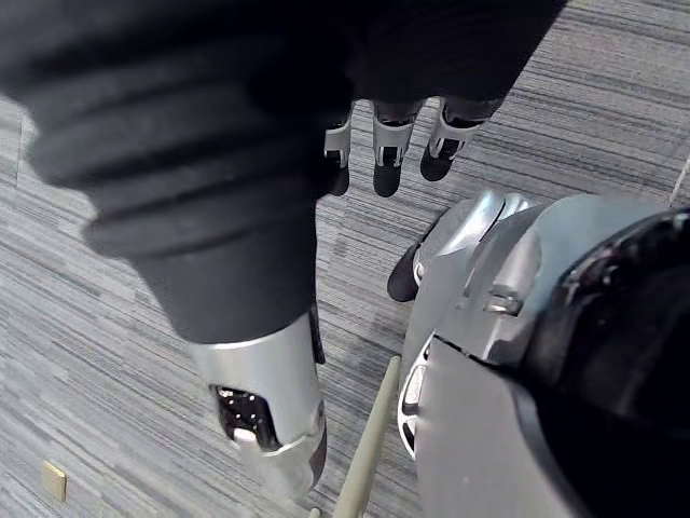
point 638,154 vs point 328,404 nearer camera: Point 638,154.
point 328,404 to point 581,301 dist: 651 mm.
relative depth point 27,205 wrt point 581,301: 792 mm.
